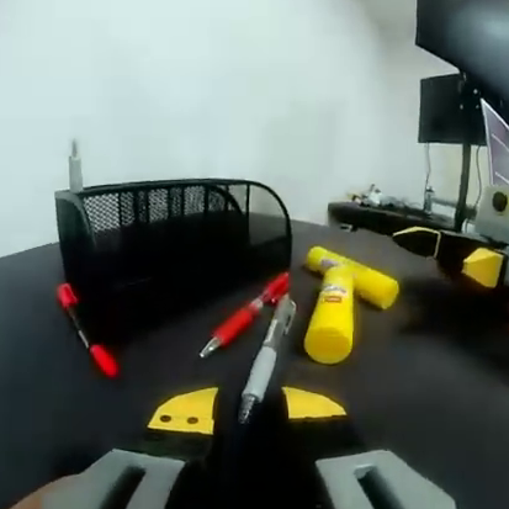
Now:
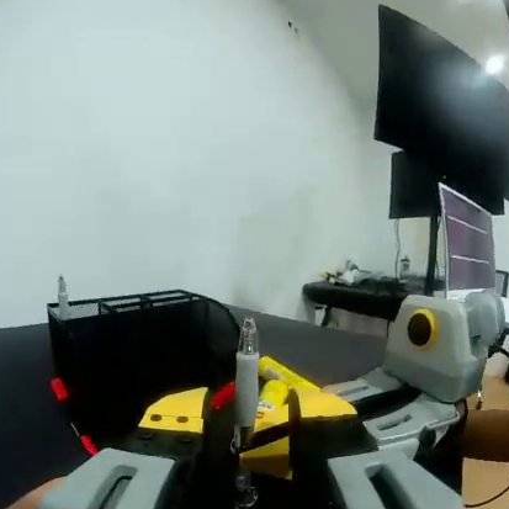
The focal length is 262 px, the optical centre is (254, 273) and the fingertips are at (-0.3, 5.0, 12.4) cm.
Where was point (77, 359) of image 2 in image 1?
[87, 243]
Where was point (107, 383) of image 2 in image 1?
[127, 278]
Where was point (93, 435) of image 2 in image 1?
[105, 343]
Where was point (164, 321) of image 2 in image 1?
[195, 207]
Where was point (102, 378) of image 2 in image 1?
[121, 271]
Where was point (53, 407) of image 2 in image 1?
[59, 318]
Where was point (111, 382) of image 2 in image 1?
[132, 277]
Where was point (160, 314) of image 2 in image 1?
[191, 200]
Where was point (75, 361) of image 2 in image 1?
[88, 251]
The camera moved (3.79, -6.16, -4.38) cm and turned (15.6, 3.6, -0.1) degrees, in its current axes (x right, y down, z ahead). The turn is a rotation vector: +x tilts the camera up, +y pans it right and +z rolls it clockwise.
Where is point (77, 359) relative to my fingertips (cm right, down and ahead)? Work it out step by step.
Match in image 1: (87, 243)
Lens distortion: too large to triangulate
Depth by eye ~ 20.4 cm
Right of the camera ~ -17.5 cm
Down from the camera ~ 8.4 cm
From the fingertips = (right, down, depth) - fingertips = (-17.5, 8.4, 20.4) - (-0.3, 5.0, 12.4) = (-17.2, 3.4, 8.0) cm
Is that point where the fingertips would close? no
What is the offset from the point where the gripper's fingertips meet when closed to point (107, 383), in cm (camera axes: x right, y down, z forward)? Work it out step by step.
Match in image 1: (127, 278)
Lens distortion: too large to triangulate
Depth by eye ~ 23.4 cm
Right of the camera ~ -16.0 cm
Down from the camera ~ 12.0 cm
From the fingertips = (right, down, depth) - fingertips = (-16.0, 12.0, 23.4) - (-0.3, 5.0, 12.4) = (-15.7, 7.0, 11.0) cm
Is that point where the fingertips would close? no
